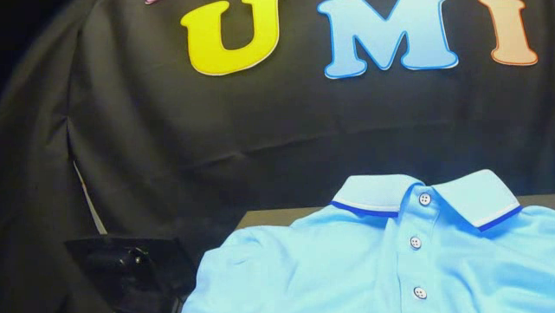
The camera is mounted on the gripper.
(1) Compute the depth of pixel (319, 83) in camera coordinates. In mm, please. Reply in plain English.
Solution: Along the camera's viewing axis, pixel (319, 83) is 737 millimetres out.
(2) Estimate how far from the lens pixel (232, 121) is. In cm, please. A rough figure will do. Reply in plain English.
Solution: From where the picture was taken, pixel (232, 121) is about 81 centimetres away.
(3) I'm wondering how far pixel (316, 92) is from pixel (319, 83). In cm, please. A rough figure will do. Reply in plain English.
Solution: Pixel (319, 83) and pixel (316, 92) sit about 3 centimetres from each other.
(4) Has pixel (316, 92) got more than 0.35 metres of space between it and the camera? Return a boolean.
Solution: True
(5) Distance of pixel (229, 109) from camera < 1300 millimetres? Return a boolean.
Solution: True
